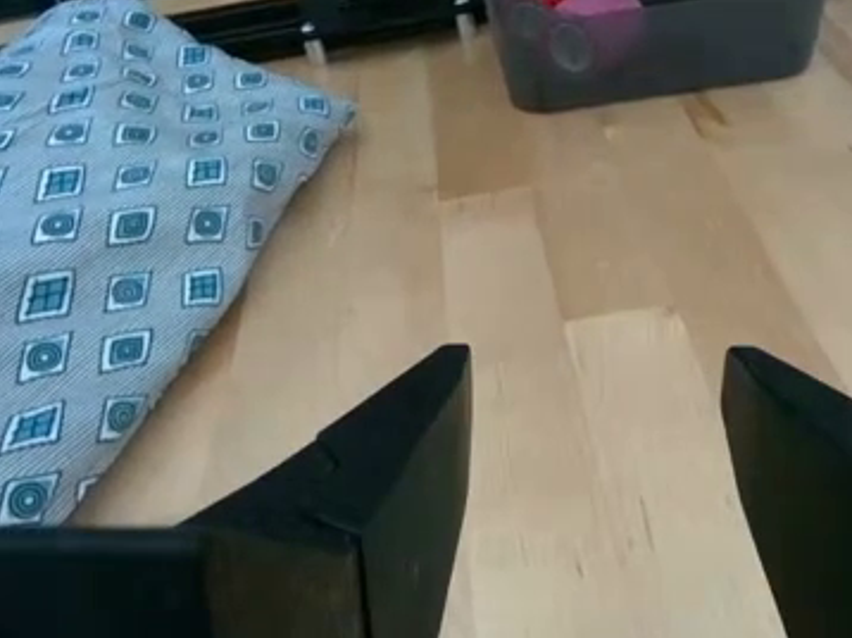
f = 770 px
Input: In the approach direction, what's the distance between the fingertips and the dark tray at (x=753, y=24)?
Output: In the pointing direction, the distance still to close between the jaws and the dark tray at (x=753, y=24) is 14.0 inches.
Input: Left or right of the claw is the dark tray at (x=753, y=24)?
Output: To grasp the dark tray at (x=753, y=24), the jaws have to slide right.
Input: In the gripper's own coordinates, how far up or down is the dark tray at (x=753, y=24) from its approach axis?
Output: According to the wrist camera, the dark tray at (x=753, y=24) sits relative to the claw's center line at 1.0 inches up.
